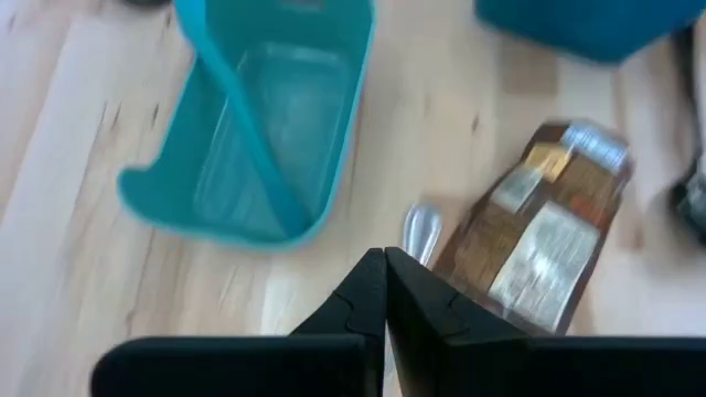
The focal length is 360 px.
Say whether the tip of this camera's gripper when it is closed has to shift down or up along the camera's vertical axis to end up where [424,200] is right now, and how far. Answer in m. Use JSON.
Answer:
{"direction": "up", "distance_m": 0.020}

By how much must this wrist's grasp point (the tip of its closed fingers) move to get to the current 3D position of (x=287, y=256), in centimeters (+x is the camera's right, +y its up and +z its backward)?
(-5.1, -1.4, -10.5)

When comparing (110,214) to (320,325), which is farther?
(110,214)

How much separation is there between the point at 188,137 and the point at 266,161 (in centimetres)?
4.7

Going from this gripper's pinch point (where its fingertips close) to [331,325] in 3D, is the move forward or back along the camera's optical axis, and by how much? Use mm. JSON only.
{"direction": "back", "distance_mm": 49}

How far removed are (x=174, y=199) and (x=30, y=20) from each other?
7.97 inches

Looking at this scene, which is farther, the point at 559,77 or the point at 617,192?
the point at 559,77

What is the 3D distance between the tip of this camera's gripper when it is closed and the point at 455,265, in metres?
0.11

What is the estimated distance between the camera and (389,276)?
0.09 m

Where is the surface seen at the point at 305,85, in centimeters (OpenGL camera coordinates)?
(-3.4, 7.9, -24.1)

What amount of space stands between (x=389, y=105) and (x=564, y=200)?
12.0 centimetres

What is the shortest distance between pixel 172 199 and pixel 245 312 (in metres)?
0.08

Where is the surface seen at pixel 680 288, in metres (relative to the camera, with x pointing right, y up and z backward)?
(0.188, -0.050, -0.205)

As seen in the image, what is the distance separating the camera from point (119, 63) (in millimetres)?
252

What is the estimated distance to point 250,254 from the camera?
0.22 metres

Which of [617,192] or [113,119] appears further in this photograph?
[113,119]

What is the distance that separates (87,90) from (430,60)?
0.24 meters

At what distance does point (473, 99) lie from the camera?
0.784 feet

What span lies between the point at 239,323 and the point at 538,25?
0.870ft

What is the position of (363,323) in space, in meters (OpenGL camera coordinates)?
(0.001, -0.021, -0.061)

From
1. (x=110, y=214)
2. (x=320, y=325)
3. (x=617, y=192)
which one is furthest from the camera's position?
(x=110, y=214)

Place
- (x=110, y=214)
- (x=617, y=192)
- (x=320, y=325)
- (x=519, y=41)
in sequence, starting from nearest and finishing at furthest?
(x=320, y=325)
(x=617, y=192)
(x=110, y=214)
(x=519, y=41)

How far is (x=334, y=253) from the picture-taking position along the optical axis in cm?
21.5

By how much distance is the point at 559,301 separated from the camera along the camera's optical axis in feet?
0.66

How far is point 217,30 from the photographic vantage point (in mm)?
218

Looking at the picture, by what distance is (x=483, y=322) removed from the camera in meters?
0.06

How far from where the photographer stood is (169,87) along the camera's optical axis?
24.6 centimetres
